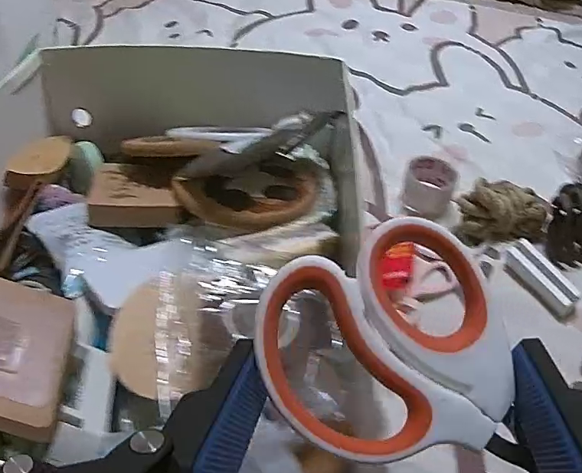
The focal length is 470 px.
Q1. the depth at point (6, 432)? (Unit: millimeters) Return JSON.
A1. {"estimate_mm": 168}

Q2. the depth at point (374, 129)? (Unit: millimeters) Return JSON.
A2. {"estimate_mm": 468}

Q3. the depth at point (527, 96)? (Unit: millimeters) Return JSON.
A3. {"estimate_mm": 521}

